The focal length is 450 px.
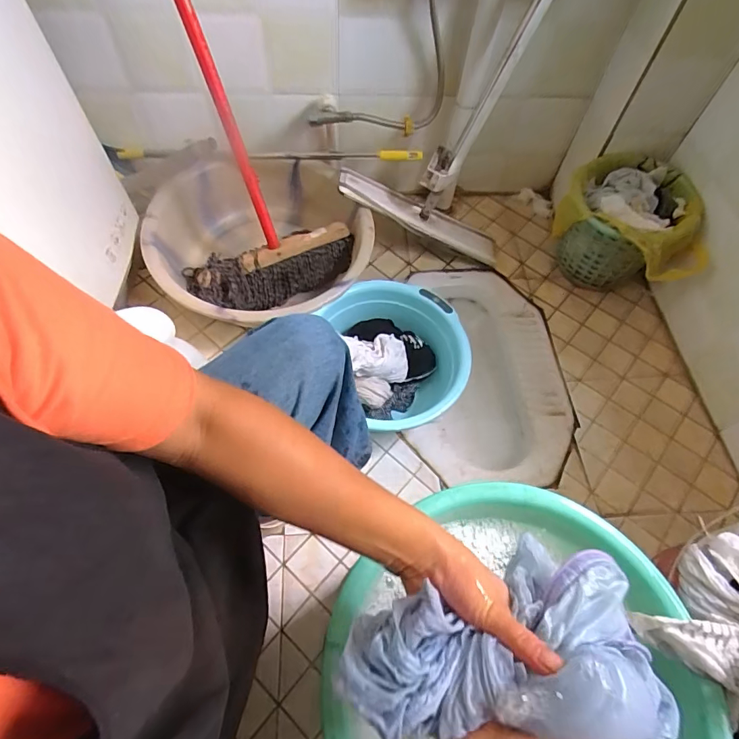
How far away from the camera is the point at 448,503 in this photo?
0.486 meters

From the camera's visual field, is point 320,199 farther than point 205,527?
Yes

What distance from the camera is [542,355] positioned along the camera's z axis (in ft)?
3.447

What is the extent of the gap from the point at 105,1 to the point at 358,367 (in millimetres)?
896

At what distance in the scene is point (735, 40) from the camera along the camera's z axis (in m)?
0.875

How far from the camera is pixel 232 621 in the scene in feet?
1.359

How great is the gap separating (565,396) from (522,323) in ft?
0.690

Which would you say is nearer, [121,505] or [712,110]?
[121,505]

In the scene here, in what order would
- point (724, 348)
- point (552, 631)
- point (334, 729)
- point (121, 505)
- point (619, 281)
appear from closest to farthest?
point (121, 505) → point (552, 631) → point (334, 729) → point (724, 348) → point (619, 281)

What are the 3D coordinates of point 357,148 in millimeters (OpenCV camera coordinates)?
(-29, -513, 1033)

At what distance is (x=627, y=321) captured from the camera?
1.090m

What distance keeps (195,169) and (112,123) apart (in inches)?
8.31

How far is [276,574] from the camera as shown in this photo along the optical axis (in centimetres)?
77.7

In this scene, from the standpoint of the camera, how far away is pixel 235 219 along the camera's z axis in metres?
1.162

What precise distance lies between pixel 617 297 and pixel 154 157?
1.199 m

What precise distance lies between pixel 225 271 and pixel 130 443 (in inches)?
30.45

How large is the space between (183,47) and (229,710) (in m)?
1.066

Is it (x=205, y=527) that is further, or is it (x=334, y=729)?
(x=205, y=527)

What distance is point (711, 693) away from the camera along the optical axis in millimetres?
406

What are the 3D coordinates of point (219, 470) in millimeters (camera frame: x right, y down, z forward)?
(-112, 76, 334)

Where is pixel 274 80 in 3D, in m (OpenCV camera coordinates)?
(-0.242, -0.738, 1.134)

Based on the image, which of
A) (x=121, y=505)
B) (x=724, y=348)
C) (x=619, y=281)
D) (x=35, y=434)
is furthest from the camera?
(x=619, y=281)

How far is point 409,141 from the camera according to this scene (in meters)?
1.034
